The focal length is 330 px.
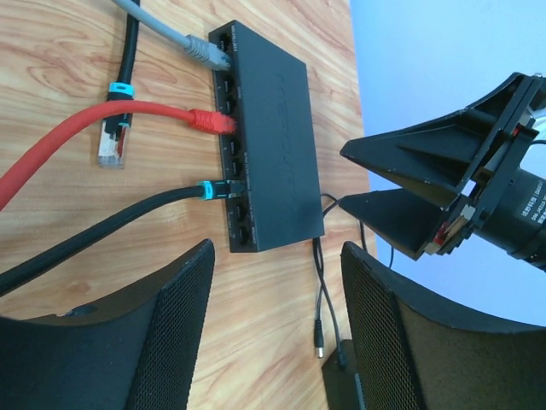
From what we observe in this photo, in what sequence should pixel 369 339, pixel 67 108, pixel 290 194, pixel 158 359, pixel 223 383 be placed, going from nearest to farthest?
pixel 158 359 < pixel 369 339 < pixel 67 108 < pixel 223 383 < pixel 290 194

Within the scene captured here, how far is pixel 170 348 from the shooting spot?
92mm

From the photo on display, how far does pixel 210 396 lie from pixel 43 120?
180mm

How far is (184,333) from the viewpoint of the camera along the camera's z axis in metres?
0.11

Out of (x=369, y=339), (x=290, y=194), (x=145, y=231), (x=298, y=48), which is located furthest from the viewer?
(x=298, y=48)

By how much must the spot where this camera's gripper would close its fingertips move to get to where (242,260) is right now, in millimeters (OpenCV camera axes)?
(-25, 19, 96)

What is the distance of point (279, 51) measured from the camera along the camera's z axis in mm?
267

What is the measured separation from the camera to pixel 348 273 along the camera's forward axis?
13.5cm

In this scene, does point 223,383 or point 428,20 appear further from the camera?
point 428,20

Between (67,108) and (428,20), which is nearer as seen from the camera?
(67,108)

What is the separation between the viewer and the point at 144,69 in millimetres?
192

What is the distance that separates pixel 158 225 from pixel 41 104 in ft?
0.26

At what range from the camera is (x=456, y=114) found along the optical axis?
0.698 ft

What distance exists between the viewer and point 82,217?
15.6 centimetres

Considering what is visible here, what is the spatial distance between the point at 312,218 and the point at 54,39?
209mm

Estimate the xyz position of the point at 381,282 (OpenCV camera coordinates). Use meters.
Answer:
(0.030, 0.022, 0.098)

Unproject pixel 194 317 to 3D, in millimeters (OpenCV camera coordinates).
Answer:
(-30, 39, 117)

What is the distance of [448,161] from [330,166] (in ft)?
0.62

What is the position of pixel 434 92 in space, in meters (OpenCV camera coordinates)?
(0.228, -0.167, 0.482)

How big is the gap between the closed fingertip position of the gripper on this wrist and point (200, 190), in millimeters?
71

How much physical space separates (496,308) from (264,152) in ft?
1.39

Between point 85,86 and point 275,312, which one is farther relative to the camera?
point 275,312

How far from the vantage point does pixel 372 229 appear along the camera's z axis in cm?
29.9

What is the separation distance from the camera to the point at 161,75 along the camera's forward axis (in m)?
0.20

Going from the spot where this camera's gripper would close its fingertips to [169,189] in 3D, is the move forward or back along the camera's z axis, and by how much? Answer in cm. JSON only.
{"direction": "forward", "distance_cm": 4.9}

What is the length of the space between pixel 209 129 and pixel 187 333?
13.8cm

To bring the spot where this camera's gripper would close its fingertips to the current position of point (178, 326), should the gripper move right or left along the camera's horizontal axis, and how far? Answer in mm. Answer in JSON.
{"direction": "left", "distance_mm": 29}
